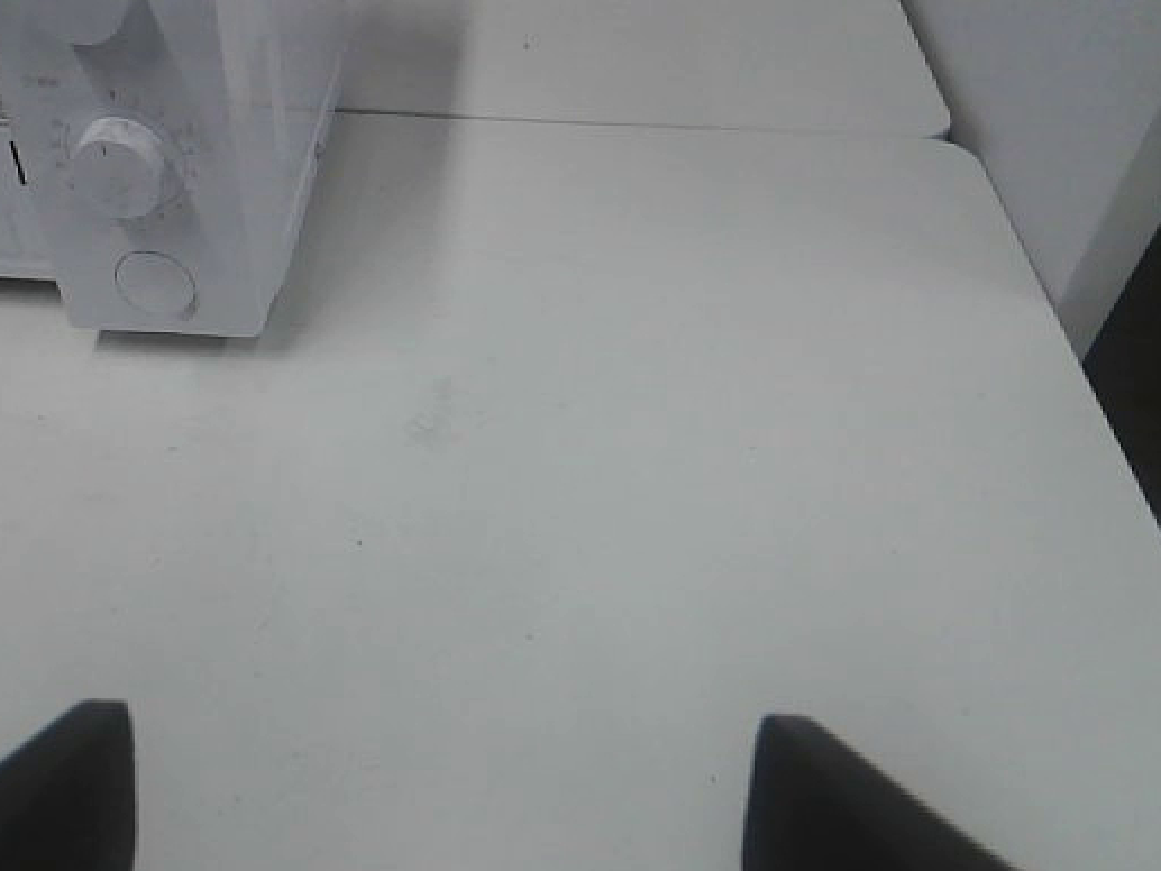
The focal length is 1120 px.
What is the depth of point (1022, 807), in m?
0.383
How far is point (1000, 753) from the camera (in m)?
0.397
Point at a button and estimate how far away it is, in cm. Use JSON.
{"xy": [153, 283], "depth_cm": 50.9}
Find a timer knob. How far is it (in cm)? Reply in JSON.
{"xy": [124, 176], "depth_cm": 45.1}
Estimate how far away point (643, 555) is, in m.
0.457
